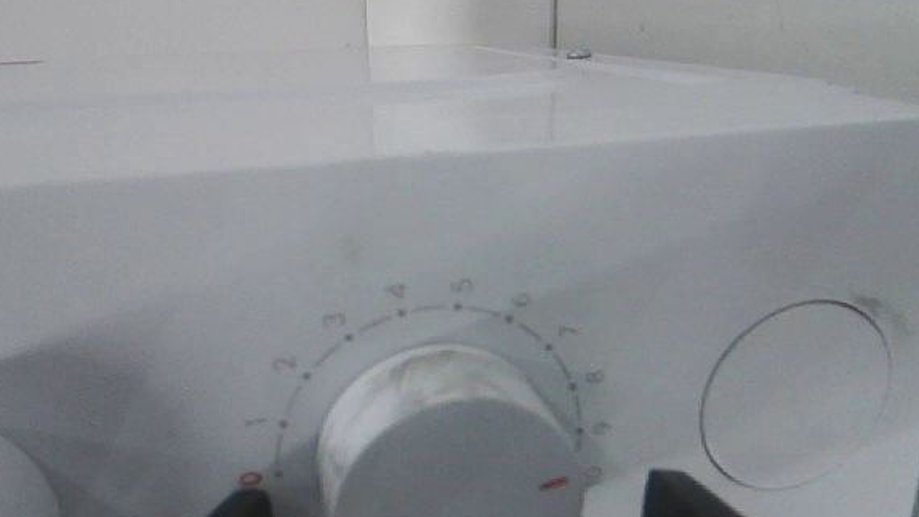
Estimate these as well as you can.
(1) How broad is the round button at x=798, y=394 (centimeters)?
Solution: I'd put it at 3.5 cm.
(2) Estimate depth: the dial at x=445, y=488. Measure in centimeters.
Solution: Somewhere near 11.0 cm.
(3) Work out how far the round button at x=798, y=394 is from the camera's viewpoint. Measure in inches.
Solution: It's about 5.3 in away.
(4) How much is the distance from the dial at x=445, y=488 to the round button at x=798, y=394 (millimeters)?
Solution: ~65 mm
